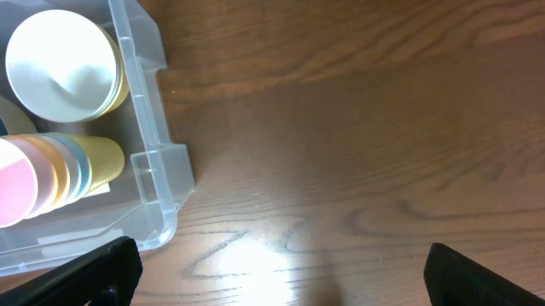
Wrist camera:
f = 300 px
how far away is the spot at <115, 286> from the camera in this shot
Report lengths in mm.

86

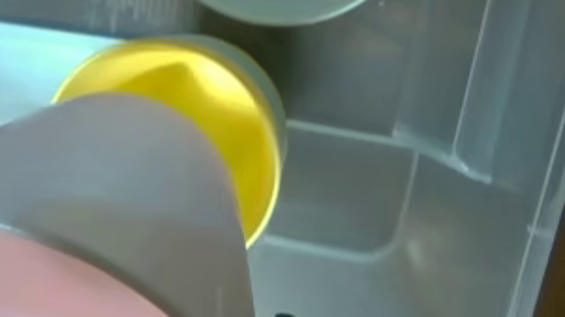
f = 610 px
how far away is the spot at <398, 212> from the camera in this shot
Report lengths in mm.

342

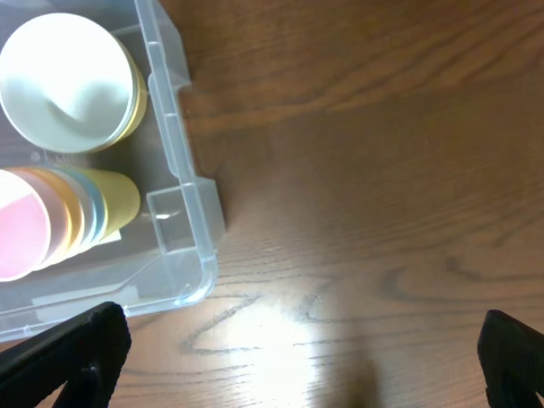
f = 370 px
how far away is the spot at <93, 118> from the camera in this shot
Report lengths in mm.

386

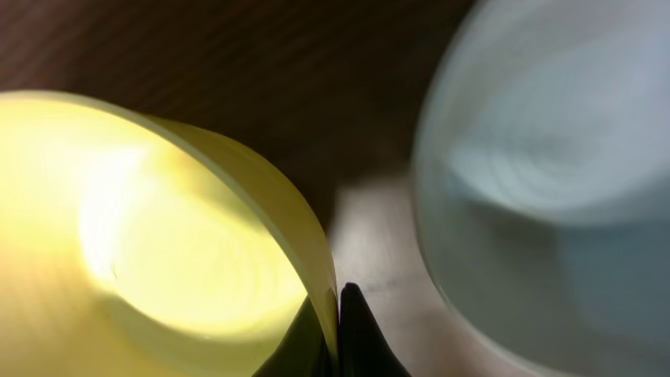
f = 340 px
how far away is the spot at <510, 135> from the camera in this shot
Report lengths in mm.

115

